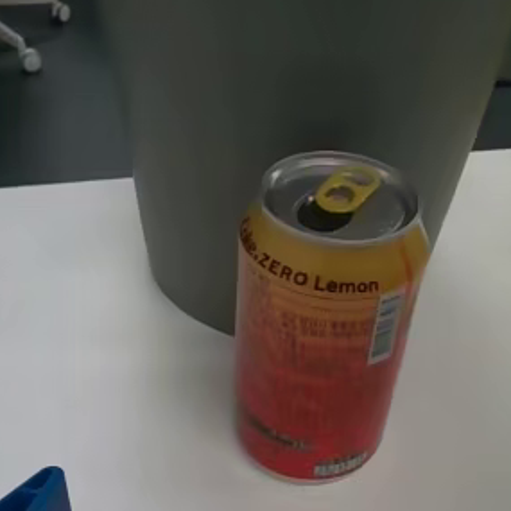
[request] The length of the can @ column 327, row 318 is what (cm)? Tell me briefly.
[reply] Around 12.9cm long.
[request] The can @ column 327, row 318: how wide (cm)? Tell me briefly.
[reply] Close to 6.2cm.
